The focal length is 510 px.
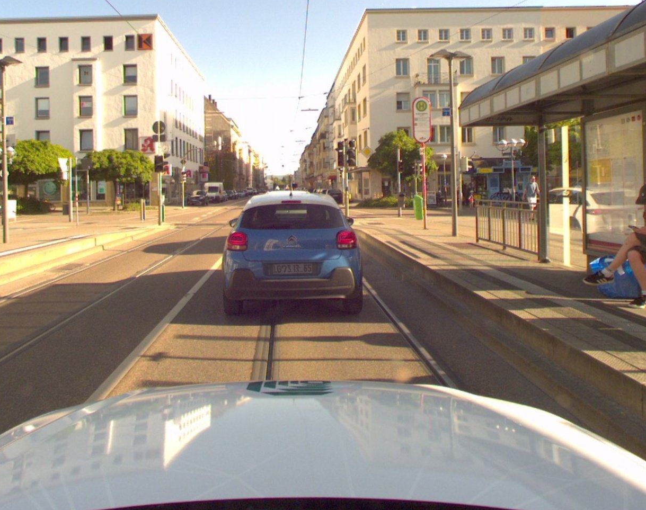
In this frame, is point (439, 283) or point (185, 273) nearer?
point (439, 283)

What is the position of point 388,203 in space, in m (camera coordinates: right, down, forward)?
(4.80, -3.97, 39.11)

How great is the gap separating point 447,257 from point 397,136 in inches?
1300

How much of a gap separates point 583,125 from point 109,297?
710cm

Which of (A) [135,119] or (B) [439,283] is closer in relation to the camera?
(B) [439,283]

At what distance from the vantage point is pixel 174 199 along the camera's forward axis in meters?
53.5

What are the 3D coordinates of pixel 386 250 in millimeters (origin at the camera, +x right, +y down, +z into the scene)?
(1289, -140, 11111)

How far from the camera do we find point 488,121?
8474mm

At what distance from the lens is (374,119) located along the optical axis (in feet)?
156

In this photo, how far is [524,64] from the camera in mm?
6409

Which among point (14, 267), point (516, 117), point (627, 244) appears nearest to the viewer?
point (627, 244)

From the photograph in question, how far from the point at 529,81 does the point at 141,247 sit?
1104 cm

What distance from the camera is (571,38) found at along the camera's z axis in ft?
18.2

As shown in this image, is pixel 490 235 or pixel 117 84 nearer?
pixel 490 235

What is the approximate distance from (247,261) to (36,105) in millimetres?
49228

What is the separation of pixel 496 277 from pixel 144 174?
3642 centimetres

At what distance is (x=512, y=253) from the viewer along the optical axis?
9.61m

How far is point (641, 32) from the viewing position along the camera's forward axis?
4.10 metres

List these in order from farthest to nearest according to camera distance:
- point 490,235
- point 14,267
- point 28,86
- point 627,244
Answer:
point 28,86 → point 490,235 → point 14,267 → point 627,244

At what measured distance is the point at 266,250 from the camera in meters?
5.95

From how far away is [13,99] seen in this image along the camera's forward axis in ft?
147

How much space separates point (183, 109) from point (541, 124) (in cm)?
5512

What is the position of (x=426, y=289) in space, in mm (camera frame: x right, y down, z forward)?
(1359, 431, 7174)
